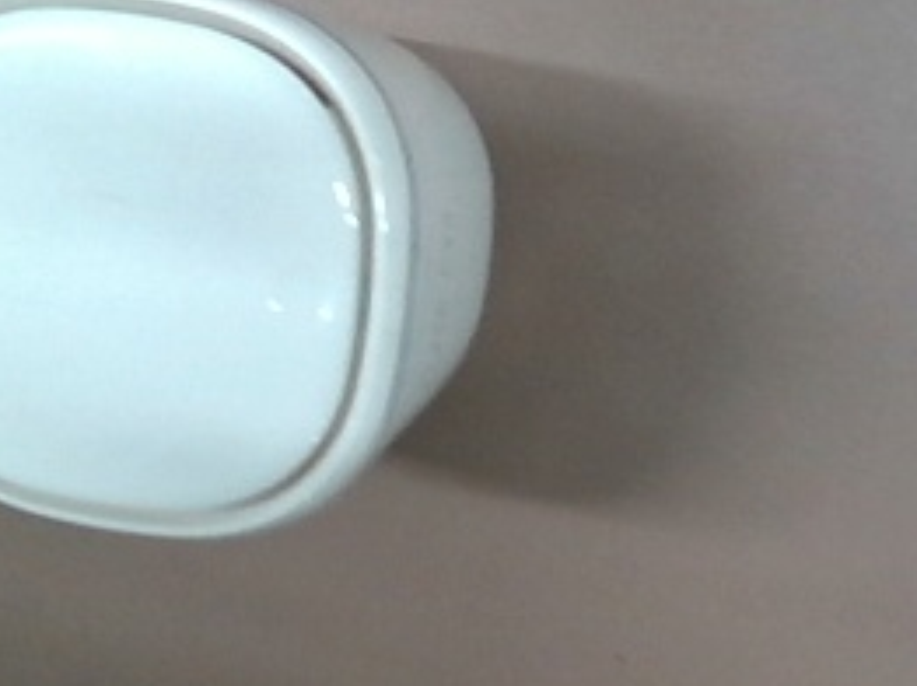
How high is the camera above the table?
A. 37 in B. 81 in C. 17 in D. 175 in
C. 17 in
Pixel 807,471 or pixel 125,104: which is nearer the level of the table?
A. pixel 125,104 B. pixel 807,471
B. pixel 807,471
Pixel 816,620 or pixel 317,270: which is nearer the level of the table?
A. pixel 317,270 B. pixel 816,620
B. pixel 816,620
